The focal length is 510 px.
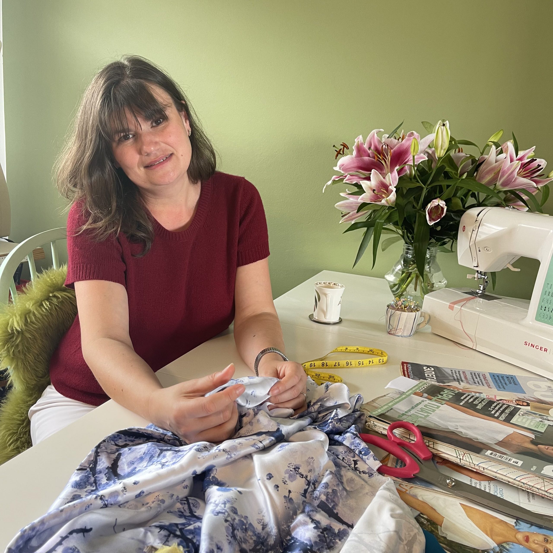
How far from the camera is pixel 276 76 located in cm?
182

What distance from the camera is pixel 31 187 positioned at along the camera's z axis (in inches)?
95.6

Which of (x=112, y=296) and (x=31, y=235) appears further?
(x=31, y=235)

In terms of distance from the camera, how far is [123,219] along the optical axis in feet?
3.88

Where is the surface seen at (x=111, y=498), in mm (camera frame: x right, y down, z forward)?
(-182, 245, 557)

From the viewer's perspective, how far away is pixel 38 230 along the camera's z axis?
2459 mm

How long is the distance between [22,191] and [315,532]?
2.39 m

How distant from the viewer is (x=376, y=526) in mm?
557

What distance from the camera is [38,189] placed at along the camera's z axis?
95.0 inches

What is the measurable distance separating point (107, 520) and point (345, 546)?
254 millimetres

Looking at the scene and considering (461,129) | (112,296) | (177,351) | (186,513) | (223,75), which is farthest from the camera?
(223,75)

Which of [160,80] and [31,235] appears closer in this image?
[160,80]

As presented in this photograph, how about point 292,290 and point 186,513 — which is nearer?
point 186,513

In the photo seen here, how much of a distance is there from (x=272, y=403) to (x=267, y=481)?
229mm

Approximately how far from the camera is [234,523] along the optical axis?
0.55 m

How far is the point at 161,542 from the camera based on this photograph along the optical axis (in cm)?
54

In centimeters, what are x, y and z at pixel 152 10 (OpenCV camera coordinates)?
(-48, -104, 197)

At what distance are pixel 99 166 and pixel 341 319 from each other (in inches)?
29.0

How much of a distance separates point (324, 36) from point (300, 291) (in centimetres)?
87

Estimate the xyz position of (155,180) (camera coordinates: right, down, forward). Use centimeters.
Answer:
(-28, -22, 118)

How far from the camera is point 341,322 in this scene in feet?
4.51

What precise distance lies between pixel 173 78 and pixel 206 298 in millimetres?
1117

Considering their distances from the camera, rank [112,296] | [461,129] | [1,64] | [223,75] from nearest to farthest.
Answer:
[112,296]
[461,129]
[223,75]
[1,64]
